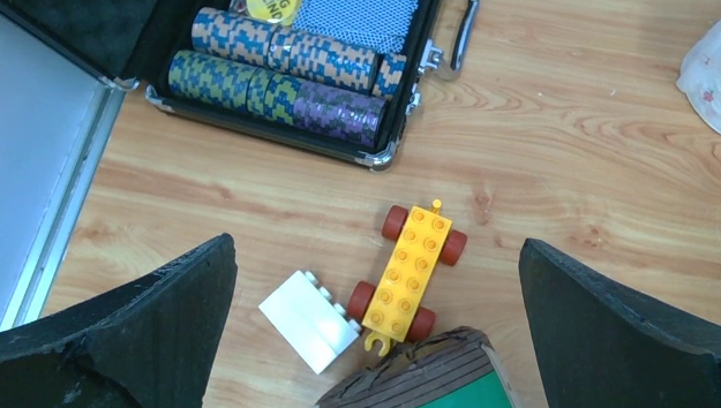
### What's the depth of the point at column 254, row 170 in this frame in metres?
0.419 m

### From this vantage point, how far off is the point at column 226, row 252 in metres?
0.142 m

### For this image, is the point at column 172, row 1 less than 0.7 m away from the camera? Reply YES or NO.
YES

### Tell me how far it is between the point at column 219, row 75 and the point at column 254, row 170. Report lengths in metres.
0.080 m

